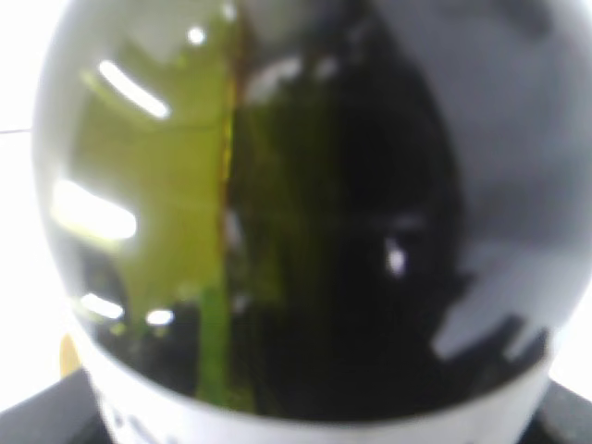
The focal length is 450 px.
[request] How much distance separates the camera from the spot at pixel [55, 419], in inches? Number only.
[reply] 2.6
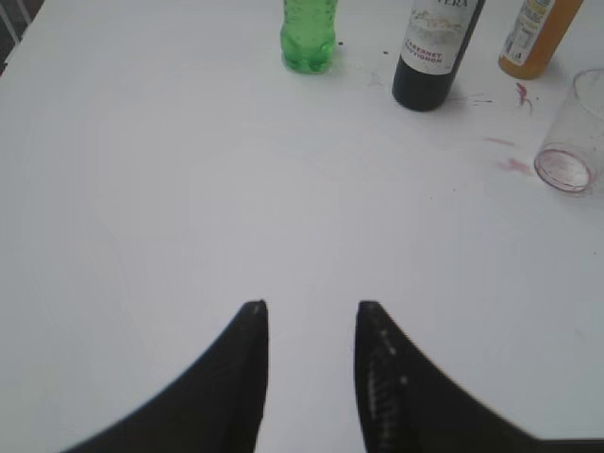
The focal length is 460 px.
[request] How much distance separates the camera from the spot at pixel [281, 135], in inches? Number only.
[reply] 16.7
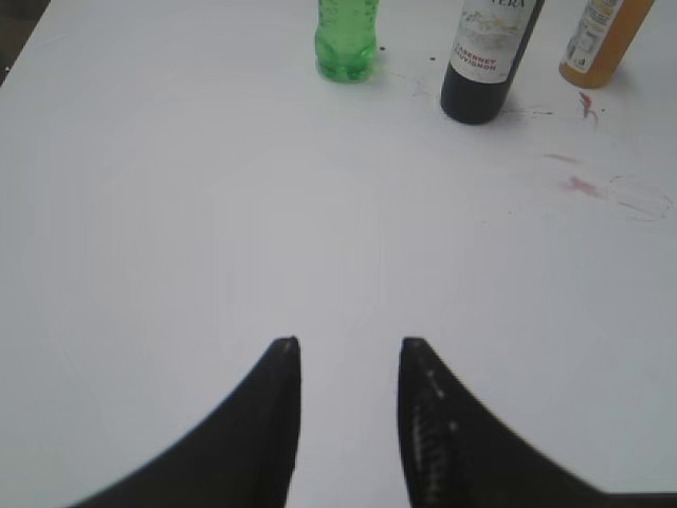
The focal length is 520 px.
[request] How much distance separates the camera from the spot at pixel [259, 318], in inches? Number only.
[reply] 12.7
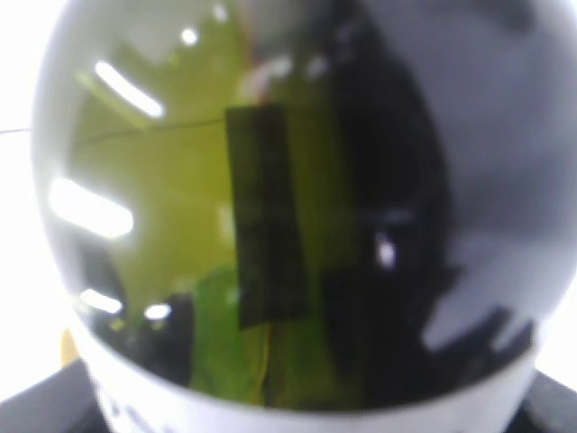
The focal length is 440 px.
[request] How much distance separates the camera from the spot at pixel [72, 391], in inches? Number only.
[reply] 2.9
